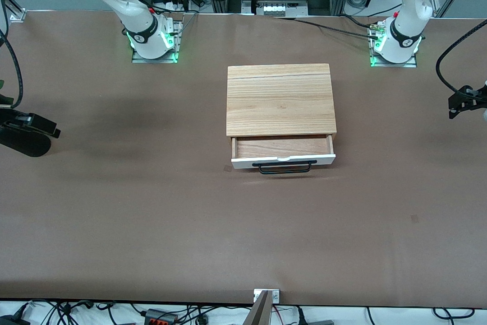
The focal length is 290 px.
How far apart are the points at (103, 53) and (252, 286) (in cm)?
115.6
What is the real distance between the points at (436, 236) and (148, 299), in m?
1.001
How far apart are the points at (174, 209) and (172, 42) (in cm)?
73.0
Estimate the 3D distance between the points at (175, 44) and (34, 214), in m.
0.858
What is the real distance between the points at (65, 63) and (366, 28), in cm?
132.5
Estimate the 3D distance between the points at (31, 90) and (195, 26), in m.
0.734
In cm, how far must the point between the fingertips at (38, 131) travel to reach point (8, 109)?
12.8
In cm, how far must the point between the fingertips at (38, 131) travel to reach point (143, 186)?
42.5
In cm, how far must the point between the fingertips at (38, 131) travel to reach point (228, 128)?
47.9
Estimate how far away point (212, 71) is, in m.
1.252
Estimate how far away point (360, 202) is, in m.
1.067
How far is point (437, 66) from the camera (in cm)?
125.4
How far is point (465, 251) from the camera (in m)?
1.010
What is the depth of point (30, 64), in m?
1.260
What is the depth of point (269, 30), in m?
1.312
